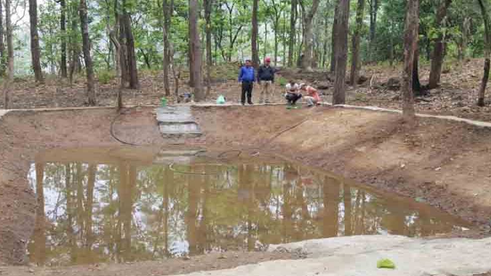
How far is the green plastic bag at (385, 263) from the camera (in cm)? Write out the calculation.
Endpoints: (376, 264), (395, 265)
True span ≈ 15.9 cm
Span in the image = √((395 − 376)² + (265 − 264)²) = 19 px
Focal length ≈ 440 px
Depth = focal length × true span / span in the image = 440 × 15.9 / 19 = 368.2 cm
